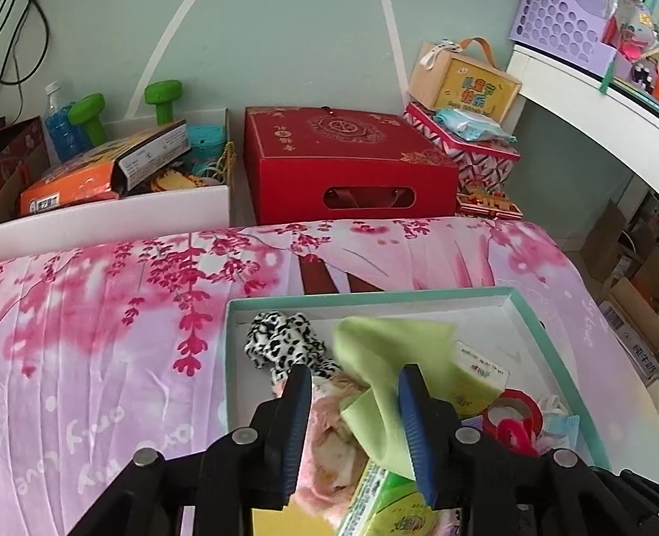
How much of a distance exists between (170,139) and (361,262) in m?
0.31

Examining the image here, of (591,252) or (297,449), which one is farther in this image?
(591,252)

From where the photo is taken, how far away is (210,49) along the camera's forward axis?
476 mm

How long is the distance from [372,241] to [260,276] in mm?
135

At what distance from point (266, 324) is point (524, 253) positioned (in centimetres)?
36.9

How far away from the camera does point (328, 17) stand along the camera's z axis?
48.9 centimetres

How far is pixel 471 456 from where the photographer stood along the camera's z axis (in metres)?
0.07

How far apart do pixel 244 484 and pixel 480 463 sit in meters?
0.06

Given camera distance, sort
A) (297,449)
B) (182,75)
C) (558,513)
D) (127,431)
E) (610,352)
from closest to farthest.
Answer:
(558,513)
(297,449)
(127,431)
(610,352)
(182,75)

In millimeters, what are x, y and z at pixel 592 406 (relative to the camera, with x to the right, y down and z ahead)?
(268, 139, 239)

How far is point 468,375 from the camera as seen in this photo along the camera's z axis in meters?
0.19

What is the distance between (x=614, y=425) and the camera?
22.2 cm

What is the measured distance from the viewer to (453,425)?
8.1cm

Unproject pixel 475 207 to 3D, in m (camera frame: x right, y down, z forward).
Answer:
(0.276, -0.119, 0.583)

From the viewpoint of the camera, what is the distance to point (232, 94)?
551mm

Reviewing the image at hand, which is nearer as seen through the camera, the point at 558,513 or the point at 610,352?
the point at 558,513

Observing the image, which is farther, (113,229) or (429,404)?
(113,229)

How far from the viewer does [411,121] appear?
63.6 cm

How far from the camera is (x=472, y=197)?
588 mm

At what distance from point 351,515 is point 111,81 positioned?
697mm

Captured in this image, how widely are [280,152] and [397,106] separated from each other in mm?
374

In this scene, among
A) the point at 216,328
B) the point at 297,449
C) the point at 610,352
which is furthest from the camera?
the point at 610,352

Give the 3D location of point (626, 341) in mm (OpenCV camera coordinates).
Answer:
(554, 127, 425)
